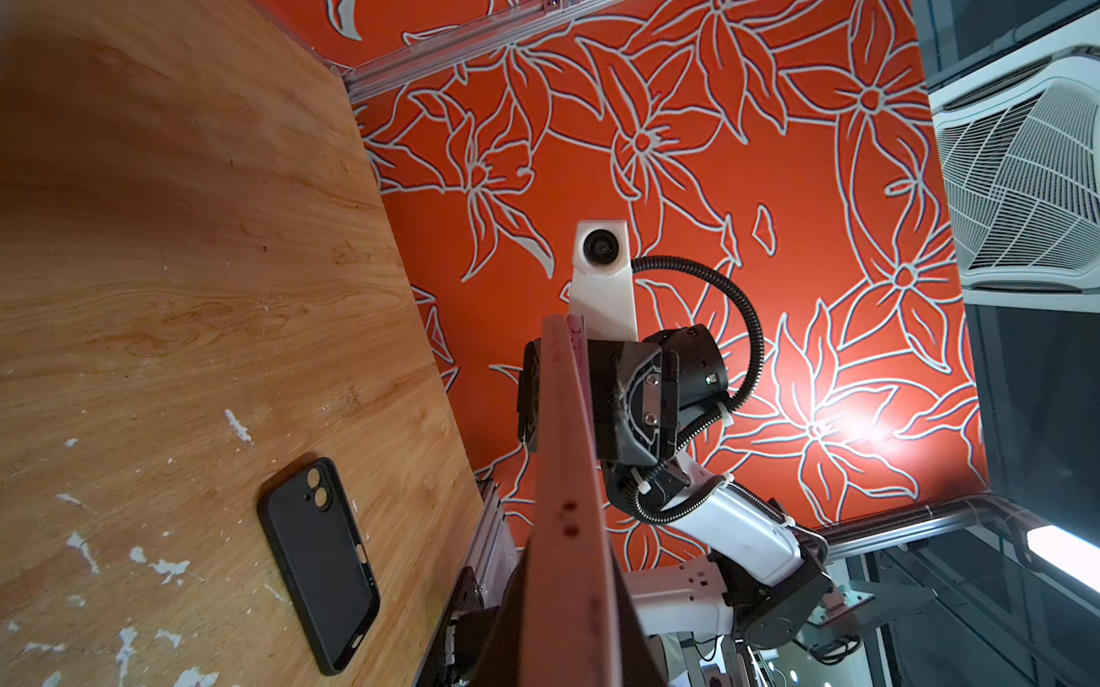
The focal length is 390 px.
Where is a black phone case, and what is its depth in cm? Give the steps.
Location: (315, 540)
Edge pixels: (291, 476), (355, 650)
Apparent span = sqrt((355 - 291)**2 + (650 - 476)**2) = 185 px
Physical span ~ 15.2 cm
Distance from the camera = focal length * physical span / apparent span = 390 * 15.2 / 185 = 32.0 cm
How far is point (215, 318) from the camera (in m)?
0.295
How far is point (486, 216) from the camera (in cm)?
71.4
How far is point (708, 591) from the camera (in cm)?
42.1
